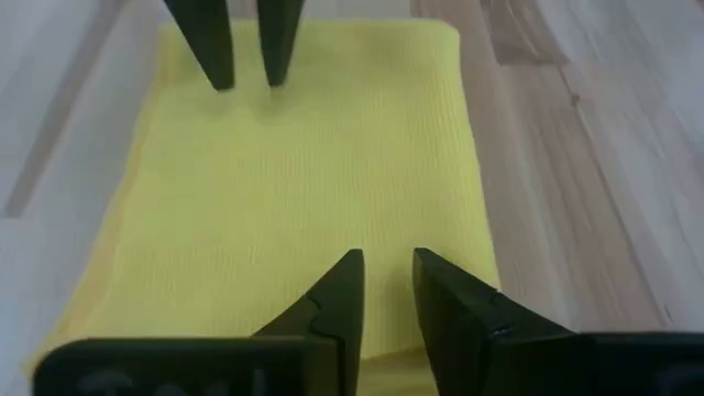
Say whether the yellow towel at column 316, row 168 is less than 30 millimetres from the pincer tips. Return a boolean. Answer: False
